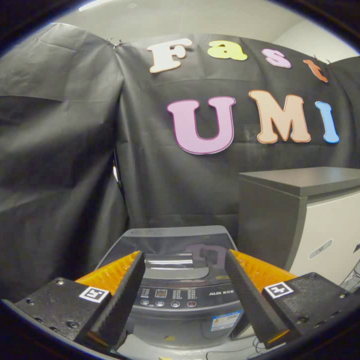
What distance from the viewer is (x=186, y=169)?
2.401 ft

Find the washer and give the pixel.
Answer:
[174,285]

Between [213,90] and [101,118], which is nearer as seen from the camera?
[101,118]

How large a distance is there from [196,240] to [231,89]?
0.738 m

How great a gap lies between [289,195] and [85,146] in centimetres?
62.0

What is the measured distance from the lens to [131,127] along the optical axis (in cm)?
68.5

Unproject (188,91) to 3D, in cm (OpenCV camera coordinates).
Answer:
(3.4, -47.5, 65.8)

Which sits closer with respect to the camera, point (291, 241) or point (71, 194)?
point (291, 241)

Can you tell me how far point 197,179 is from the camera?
72.9cm

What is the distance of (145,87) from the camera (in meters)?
0.690

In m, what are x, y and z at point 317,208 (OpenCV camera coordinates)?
(0.193, 0.043, 0.166)

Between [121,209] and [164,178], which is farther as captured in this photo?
[164,178]

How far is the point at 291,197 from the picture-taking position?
19.6 cm

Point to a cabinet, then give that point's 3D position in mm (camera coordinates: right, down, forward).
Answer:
[312, 215], at (185, 54, 168)

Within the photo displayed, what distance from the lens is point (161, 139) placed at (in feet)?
2.384

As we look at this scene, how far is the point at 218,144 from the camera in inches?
27.09

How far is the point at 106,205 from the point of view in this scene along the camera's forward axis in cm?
61.6

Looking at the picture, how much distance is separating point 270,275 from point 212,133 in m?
0.684

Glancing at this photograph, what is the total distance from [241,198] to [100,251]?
56.1cm
